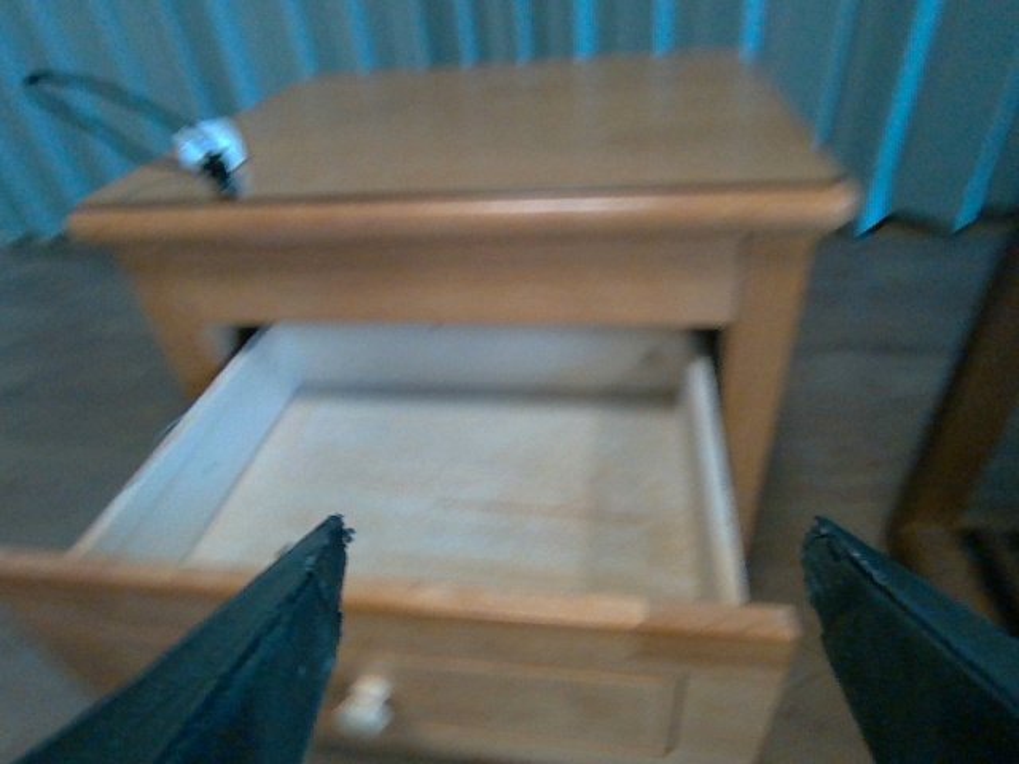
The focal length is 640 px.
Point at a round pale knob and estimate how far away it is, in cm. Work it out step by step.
Location: (365, 704)
Edges: (336, 706), (392, 706)
Span in the image = 392 − 336 = 56 px
True span ≈ 2.6 cm
Depth = focal length × true span ÷ span in the image = 640 × 2.6 ÷ 56 = 29.7 cm
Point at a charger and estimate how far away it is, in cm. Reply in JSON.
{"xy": [204, 148], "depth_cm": 40.9}
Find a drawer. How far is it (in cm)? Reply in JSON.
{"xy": [478, 478], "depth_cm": 45.9}
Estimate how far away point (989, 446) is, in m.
0.62
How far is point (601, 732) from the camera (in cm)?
30.1
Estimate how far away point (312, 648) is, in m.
0.09
